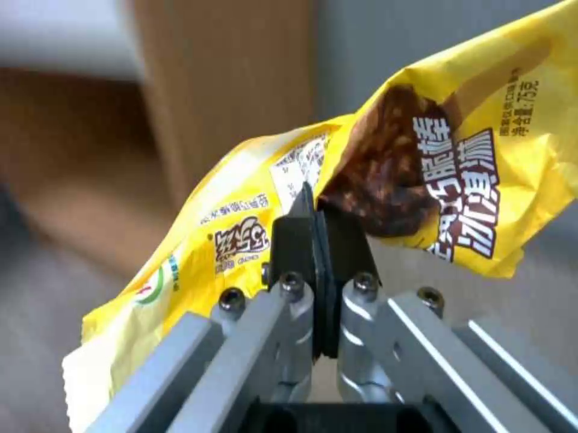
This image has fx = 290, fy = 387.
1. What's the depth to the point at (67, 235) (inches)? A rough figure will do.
Roughly 14 in.
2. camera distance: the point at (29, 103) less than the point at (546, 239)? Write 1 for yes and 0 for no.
0
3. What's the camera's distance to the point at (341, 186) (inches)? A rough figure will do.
It's roughly 5 in from the lens.
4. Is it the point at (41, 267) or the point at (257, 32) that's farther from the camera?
The point at (41, 267) sits farther back.
